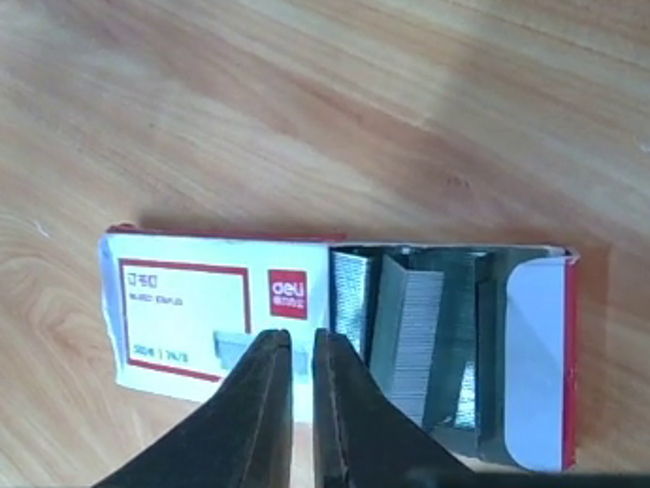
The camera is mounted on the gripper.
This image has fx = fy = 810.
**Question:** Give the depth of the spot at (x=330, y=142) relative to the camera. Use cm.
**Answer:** 17.0 centimeters.

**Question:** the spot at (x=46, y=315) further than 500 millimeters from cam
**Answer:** No.

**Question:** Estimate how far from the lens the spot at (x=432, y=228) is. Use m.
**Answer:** 0.159 meters.

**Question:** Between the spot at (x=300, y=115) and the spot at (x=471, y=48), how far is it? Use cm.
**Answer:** 4.1 centimeters.

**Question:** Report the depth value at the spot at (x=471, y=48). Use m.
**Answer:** 0.149 meters.

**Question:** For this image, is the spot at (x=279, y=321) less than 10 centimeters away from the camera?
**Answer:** No.

